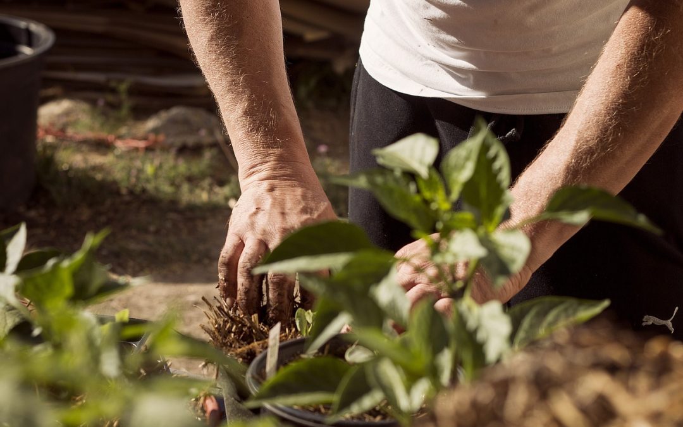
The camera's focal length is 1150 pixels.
### What's the overall length of the pepper plant leaf at [592, 208]?
Options: 16.9 cm | 26.9 cm | 10.6 cm
10.6 cm

### Can you estimate how long the green plant at [387, 304] is?
Options: 36.4 cm | 72.6 cm
36.4 cm

